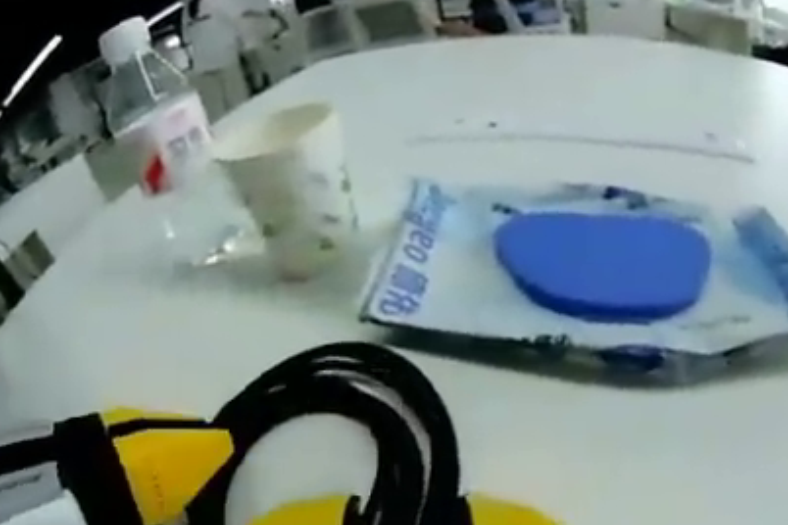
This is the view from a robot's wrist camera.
Does the paper cup located at x=281, y=161 have a width larger than 10 cm? Return JSON. -> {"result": false}
Compute the depth of the paper cup located at x=281, y=161 in camera coordinates. Give it in centimetres. Return JSON. -> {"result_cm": 16.9}
How much is the distance from the paper cup located at x=281, y=161 to the blue lid located at x=626, y=269, in centimetres? Return JSON. -> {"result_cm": 15.8}
